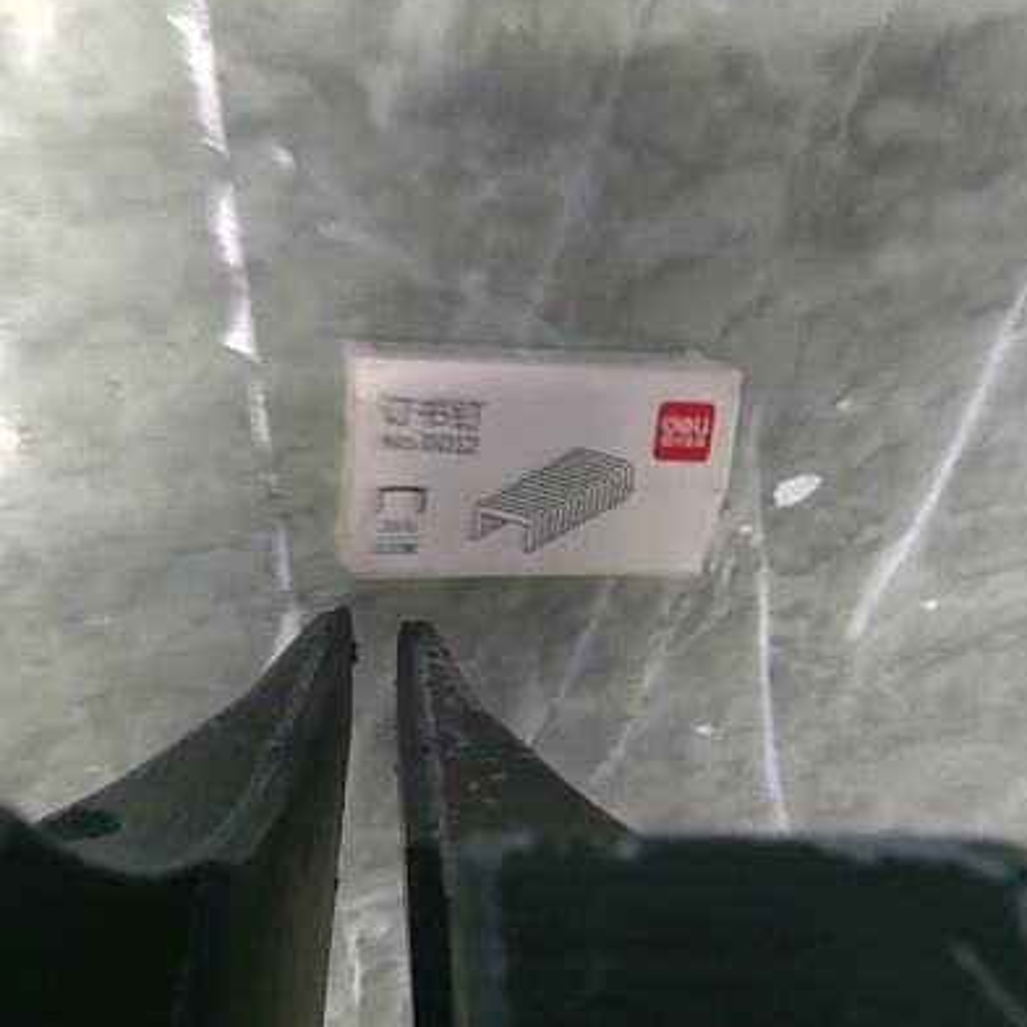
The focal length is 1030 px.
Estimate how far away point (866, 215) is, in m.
0.153
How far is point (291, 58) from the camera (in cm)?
13.0
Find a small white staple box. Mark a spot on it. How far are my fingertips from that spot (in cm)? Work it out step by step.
Where the fingertips would meet: at (373, 638), depth ~ 14.9 cm
Small white staple box: at (489, 458), depth ~ 13.8 cm
Forward = object depth - fingertip depth = 13.8 - 14.9 = -1.1 cm
Right of the fingertips ~ 1.6 cm
Down from the fingertips ~ -2.5 cm
Total distance = sqrt(forward**2 + right**2 + down**2) = sqrt((-1.1)**2 + 1.6**2 + (-2.5)**2) = 3.2 cm
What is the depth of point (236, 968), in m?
0.071
